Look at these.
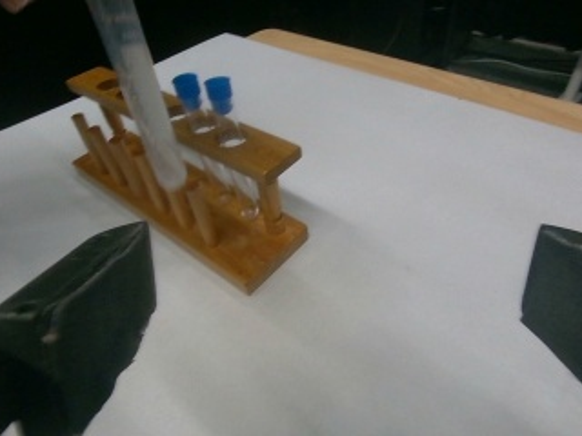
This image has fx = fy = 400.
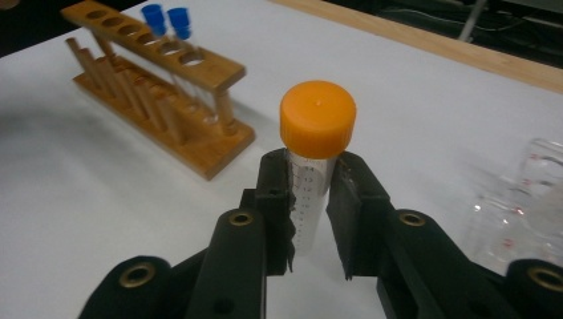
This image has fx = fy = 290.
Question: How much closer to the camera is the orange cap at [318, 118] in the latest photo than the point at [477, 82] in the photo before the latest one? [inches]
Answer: 17.4 inches

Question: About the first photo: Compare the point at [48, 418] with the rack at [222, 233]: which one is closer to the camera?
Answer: The point at [48, 418]

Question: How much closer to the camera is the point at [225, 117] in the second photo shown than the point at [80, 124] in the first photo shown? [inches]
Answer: 2.5 inches

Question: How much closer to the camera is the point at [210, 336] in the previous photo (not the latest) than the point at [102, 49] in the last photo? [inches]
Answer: 3.7 inches

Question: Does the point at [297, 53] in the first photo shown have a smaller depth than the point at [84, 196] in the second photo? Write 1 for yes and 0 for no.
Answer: 0

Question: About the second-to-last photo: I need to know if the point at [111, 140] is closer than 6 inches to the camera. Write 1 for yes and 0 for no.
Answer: 0

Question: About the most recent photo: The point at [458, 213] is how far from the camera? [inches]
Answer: Approximately 9.3 inches

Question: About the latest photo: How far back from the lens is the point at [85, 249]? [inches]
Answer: Approximately 8.9 inches

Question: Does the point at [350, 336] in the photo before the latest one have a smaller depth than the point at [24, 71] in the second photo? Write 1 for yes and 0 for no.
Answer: 1

